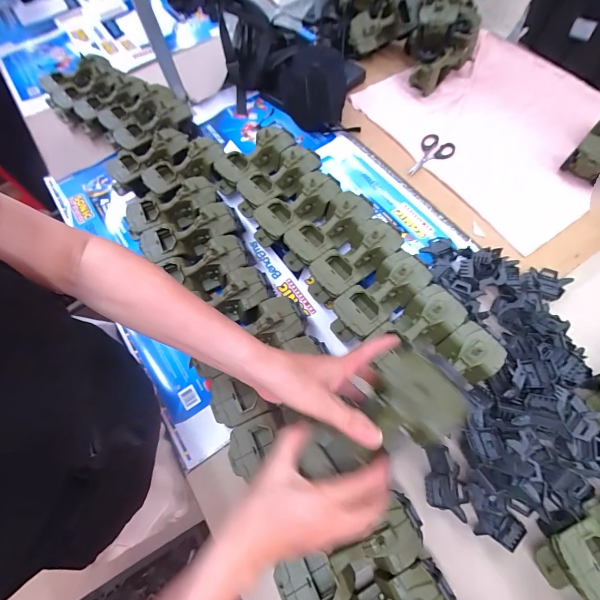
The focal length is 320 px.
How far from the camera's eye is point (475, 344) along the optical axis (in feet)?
1.552

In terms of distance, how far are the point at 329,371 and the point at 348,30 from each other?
0.876 m

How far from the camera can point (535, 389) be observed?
476mm

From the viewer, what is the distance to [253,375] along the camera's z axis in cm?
28.4

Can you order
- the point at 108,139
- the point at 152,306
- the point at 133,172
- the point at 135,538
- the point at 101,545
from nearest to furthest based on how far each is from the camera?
the point at 152,306, the point at 101,545, the point at 135,538, the point at 133,172, the point at 108,139

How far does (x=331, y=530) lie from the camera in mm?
276

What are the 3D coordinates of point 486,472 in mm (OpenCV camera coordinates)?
(264, 243, 459)

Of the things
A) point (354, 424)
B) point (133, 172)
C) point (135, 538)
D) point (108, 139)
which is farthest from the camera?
point (108, 139)

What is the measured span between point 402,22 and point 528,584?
1.098 m

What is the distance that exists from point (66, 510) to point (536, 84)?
1.112 meters

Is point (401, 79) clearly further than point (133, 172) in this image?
Yes

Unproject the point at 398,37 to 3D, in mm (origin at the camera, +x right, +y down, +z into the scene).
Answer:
(248, -658, 813)

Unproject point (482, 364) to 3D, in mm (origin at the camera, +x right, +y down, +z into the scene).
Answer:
(264, 93, 471)

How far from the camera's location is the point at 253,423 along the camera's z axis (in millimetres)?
459

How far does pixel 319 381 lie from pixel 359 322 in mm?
242

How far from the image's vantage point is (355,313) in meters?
0.518

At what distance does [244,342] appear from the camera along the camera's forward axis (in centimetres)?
29.4

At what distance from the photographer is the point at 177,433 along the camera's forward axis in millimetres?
514

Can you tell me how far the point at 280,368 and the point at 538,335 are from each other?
1.497 feet

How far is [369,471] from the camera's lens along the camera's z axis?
28.8 centimetres

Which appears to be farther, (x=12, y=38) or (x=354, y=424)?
(x=12, y=38)

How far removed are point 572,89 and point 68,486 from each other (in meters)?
1.132
